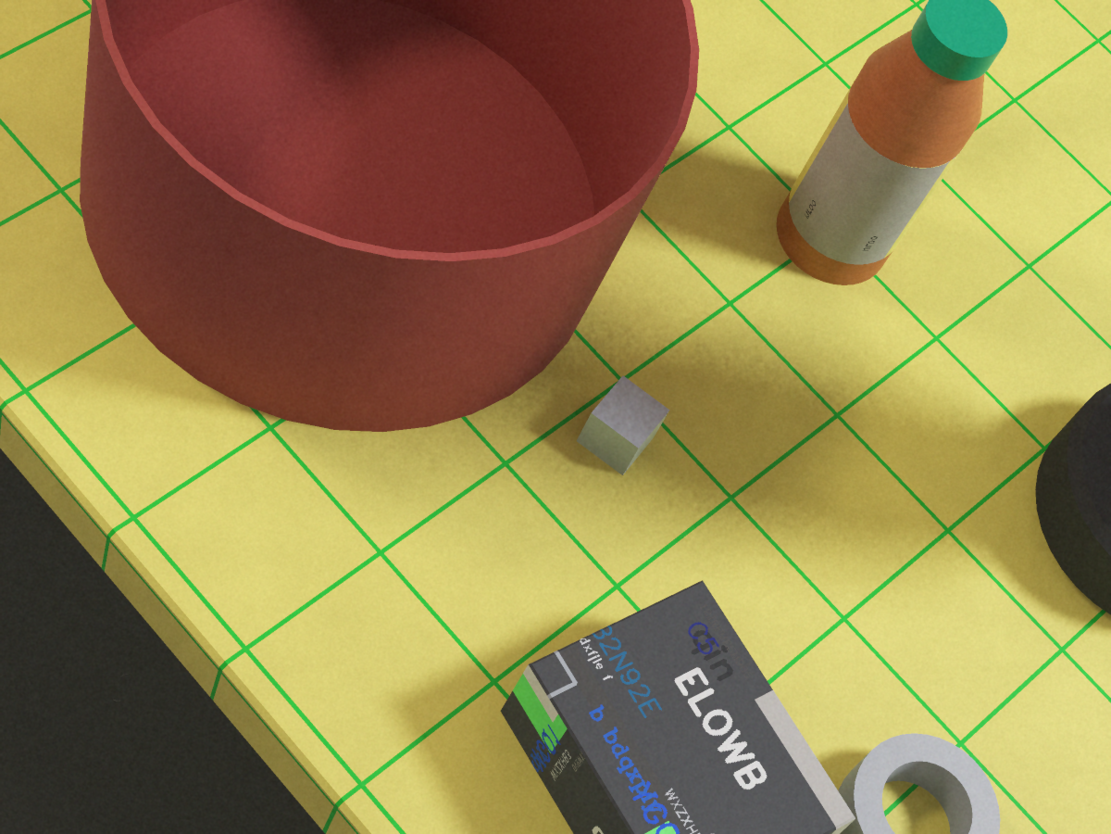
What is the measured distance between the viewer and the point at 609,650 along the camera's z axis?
72.4cm

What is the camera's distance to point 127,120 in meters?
0.705

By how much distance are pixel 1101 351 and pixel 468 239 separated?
0.255m

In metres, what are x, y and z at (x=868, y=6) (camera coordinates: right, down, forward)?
(0.131, -0.172, 0.947)

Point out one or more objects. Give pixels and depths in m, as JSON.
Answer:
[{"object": "bottle", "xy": [891, 142], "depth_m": 0.797}]

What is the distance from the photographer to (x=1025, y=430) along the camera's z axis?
2.820 ft

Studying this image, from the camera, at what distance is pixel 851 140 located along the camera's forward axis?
811 mm

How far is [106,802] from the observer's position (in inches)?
60.48

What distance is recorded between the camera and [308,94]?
0.848 meters

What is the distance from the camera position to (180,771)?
1.559m

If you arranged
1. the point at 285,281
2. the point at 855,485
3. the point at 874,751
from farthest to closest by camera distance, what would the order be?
the point at 855,485, the point at 874,751, the point at 285,281

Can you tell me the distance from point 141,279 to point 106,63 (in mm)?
84

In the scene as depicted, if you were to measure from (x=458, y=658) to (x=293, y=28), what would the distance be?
10.27 inches

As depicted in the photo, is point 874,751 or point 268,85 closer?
point 874,751

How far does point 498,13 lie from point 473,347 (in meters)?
0.174

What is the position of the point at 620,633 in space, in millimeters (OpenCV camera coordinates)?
(21, 70, 728)

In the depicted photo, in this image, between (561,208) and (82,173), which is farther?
(561,208)

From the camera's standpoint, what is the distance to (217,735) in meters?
1.579
